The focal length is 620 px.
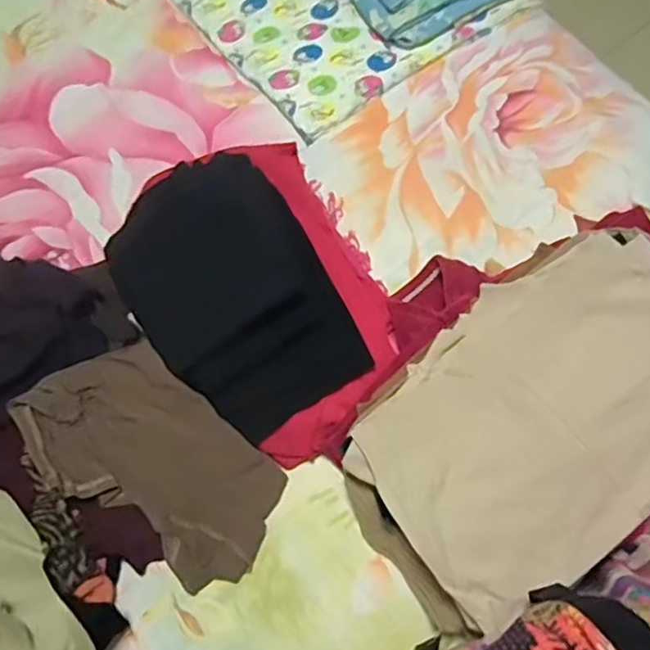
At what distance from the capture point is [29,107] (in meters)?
1.015

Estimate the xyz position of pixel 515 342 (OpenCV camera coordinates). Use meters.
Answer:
(0.217, 0.020, 0.677)

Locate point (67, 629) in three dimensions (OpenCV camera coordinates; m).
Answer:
(-0.252, 0.302, 0.627)

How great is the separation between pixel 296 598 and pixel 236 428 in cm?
21.5

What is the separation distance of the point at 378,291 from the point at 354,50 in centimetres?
40.1

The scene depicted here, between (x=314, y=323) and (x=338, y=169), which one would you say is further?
(x=338, y=169)

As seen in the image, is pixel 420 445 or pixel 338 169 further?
pixel 338 169

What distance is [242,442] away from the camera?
0.762 metres

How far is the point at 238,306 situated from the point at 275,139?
11.99 inches

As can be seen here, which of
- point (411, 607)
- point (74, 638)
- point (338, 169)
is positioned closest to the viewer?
point (74, 638)

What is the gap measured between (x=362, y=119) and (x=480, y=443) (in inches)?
20.75

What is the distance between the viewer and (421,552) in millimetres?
618

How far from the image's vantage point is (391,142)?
91.3 centimetres

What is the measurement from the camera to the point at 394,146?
91.1 cm

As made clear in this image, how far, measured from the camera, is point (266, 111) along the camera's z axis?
94.5cm

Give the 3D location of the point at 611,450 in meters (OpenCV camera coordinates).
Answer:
(0.314, 0.138, 0.639)

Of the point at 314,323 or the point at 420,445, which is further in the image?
the point at 314,323

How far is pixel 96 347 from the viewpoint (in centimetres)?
82.5

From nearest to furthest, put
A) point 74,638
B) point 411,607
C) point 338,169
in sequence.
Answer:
point 74,638 < point 411,607 < point 338,169

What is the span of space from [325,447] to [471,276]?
29.0cm

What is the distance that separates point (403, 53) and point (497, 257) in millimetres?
357

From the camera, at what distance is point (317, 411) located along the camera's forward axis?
0.747 m

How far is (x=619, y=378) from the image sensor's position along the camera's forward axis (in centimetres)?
65.4
